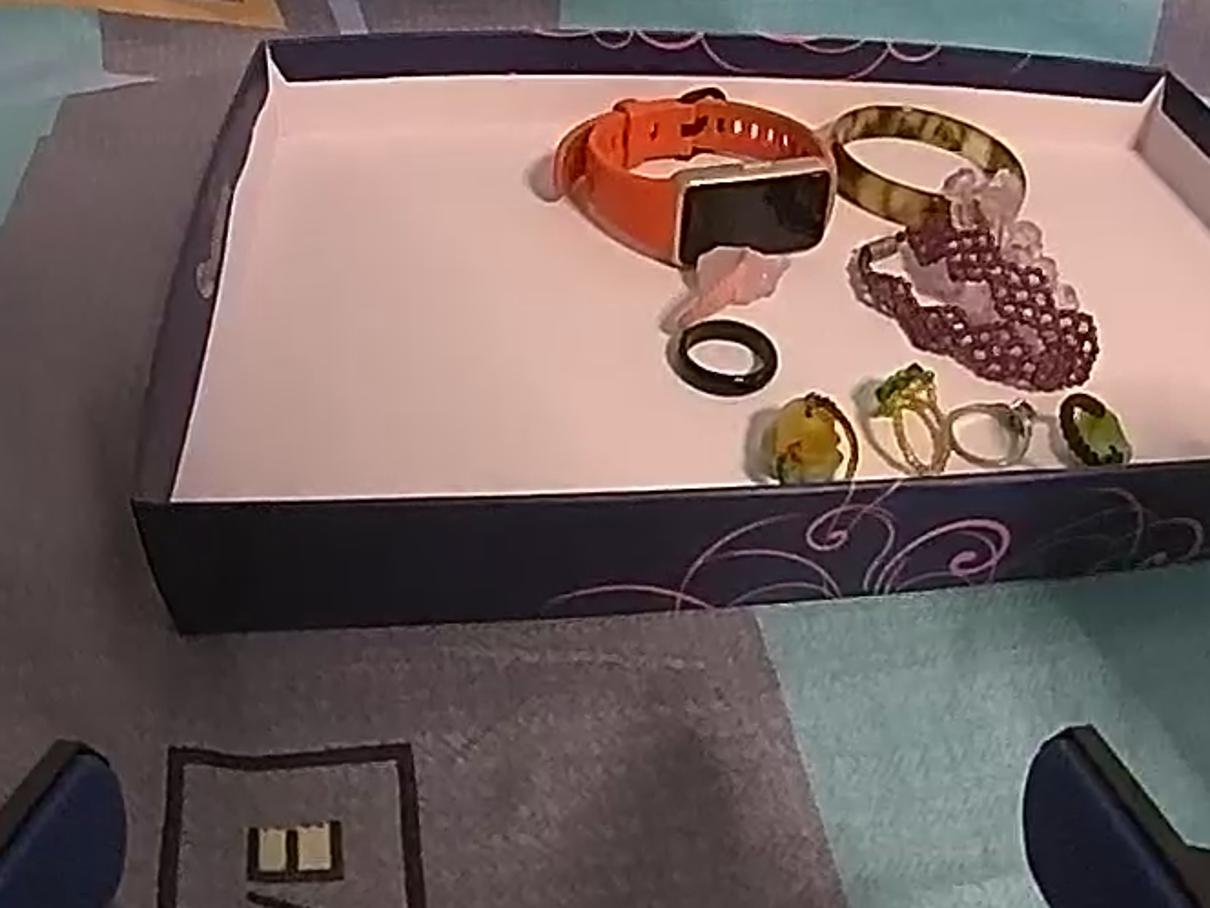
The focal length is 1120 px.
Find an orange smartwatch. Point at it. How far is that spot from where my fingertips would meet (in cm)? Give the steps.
Where the fingertips would meet: at (569, 721), depth: about 13.1 cm
Orange smartwatch: at (768, 203), depth: about 26.8 cm
Forward = object depth - fingertip depth = 26.8 - 13.1 = 13.7 cm
Right of the fingertips: about 4.8 cm
Down from the fingertips: about -9.0 cm
Straight-line distance = sqrt(forward^2 + right^2 + down^2) = sqrt(13.7^2 + 4.8^2 + (-9.0)^2) = 17.1 cm
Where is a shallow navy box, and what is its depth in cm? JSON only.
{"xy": [414, 400], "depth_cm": 23.3}
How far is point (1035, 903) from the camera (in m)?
0.155
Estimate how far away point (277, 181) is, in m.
0.297
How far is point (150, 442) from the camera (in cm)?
17.8
